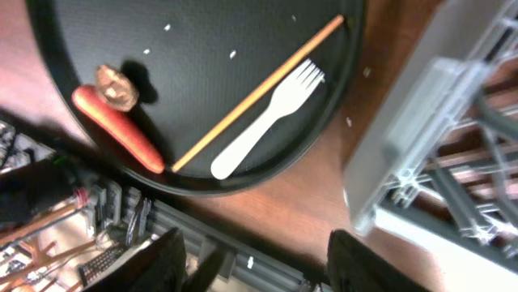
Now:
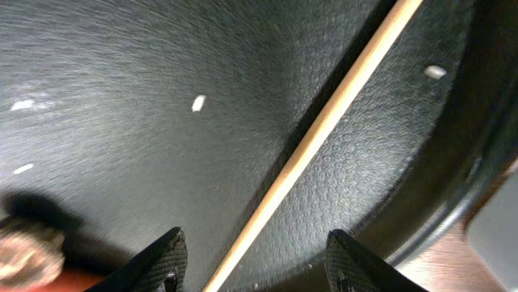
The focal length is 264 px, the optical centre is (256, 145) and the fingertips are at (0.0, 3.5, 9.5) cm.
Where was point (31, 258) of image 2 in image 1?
[125, 94]
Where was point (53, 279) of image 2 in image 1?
[126, 110]
